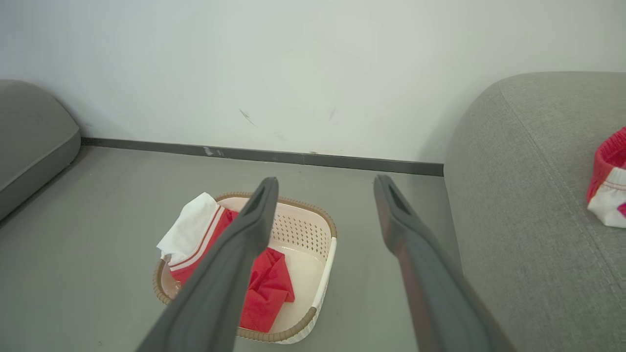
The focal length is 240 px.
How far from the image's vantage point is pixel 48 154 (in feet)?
2.641

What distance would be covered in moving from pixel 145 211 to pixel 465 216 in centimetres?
80.3

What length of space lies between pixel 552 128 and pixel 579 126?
0.91 inches

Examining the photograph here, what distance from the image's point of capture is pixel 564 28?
37.8cm

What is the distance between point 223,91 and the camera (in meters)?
0.661

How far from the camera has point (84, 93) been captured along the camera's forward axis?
2.680 feet

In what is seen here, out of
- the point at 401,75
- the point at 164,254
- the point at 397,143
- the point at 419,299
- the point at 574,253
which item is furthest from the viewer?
the point at 397,143

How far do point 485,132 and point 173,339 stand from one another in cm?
44.5

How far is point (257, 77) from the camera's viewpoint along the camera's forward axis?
60.3cm

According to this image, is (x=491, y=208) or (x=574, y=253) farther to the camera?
(x=491, y=208)

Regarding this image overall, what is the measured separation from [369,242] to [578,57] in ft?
1.679

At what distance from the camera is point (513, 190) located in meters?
0.282

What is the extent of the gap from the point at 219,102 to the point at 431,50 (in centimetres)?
54.1

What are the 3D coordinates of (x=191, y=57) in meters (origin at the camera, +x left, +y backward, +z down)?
(0.307, -0.611, -0.289)

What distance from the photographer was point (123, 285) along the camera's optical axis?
551 millimetres

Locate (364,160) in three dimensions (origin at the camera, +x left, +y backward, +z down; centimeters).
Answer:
(-14.8, -70.1, -3.3)

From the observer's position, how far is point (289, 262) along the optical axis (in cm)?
53.7

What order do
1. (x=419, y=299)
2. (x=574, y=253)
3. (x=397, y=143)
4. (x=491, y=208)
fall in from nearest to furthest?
(x=419, y=299) → (x=574, y=253) → (x=491, y=208) → (x=397, y=143)

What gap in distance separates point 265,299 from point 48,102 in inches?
41.38

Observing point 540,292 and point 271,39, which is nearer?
point 540,292

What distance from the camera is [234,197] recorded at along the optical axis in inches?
20.11

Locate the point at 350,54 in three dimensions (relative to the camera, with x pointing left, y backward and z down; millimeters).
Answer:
(-78, -506, -243)
